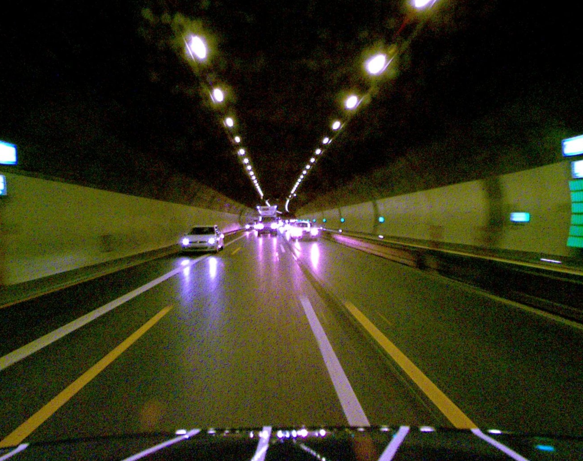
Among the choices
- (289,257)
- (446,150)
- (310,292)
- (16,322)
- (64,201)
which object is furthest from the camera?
(446,150)

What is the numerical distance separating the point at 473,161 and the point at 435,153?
2.76 metres

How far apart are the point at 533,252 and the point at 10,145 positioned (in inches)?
669

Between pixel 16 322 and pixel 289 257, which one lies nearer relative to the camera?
pixel 16 322

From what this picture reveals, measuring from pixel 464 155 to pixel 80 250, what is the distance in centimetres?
1663

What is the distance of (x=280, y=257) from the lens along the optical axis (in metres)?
18.3

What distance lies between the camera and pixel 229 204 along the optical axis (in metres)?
58.5

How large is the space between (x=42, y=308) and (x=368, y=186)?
31.9m

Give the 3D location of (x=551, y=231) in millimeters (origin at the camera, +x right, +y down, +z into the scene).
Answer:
(8889, 26, 14611)

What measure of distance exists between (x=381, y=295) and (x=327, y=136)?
2223 cm

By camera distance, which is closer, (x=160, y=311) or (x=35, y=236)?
(x=160, y=311)

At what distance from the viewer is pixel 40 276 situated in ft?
38.5

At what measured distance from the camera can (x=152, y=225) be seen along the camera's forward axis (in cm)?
2394

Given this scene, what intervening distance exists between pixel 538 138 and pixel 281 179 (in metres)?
52.2

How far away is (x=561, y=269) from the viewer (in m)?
12.0

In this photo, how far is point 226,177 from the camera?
40.5m

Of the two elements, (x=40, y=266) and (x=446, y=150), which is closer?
(x=40, y=266)

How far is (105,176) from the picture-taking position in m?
15.9

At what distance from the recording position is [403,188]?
29021 millimetres

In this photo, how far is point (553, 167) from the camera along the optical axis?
14031 mm

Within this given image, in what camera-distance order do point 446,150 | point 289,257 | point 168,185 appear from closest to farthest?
point 289,257 → point 446,150 → point 168,185

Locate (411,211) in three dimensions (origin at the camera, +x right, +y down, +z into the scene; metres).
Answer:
(8.19, -1.32, 28.58)

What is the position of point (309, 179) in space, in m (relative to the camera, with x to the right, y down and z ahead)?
(2.31, -7.30, 58.20)
